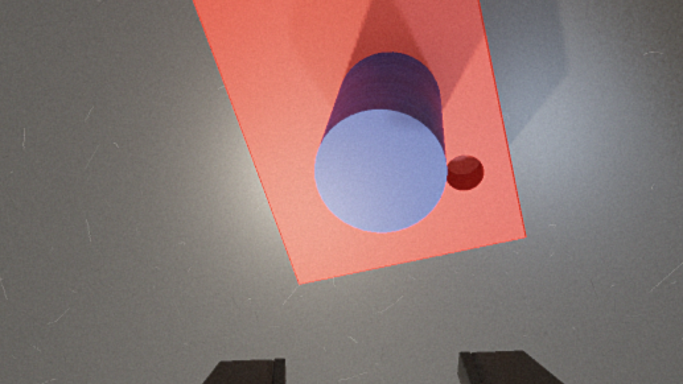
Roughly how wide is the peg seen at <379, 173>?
3 cm
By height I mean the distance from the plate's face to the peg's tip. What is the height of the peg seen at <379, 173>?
5 cm
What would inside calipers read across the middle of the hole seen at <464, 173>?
1 cm
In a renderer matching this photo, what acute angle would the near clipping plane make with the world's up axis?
65 degrees
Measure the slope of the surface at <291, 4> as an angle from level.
0 degrees
